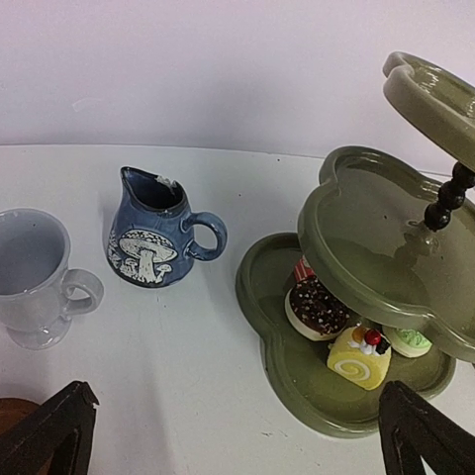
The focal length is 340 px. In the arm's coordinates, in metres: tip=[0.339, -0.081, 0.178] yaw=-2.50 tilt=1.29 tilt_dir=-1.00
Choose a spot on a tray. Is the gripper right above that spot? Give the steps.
Tray: at (331, 405)
Where the gripper would land: (179, 471)
Offset right in the image ≈ 0.129 m
Offset up in the image ≈ 0.062 m
Image right, in the arm's axes = (cos(yaw), sin(yaw)) = (cos(-2.50), sin(-2.50)) = (-0.801, -0.598)
Image up, in the arm's axes = (-sin(yaw), cos(yaw)) = (0.598, -0.801)
Move = offset right * image right + offset up * image up = 0.129 * (-0.801, -0.598) + 0.062 * (0.598, -0.801) = (-0.066, -0.127) m
New position = tip + move = (0.339, -0.081) + (-0.066, -0.127) = (0.273, -0.208) m
Length of the move = sqrt((-0.066)^2 + (-0.127)^2) = 0.143 m
Lined up (within 0.02 m)? 0.143 >= 0.02, so no
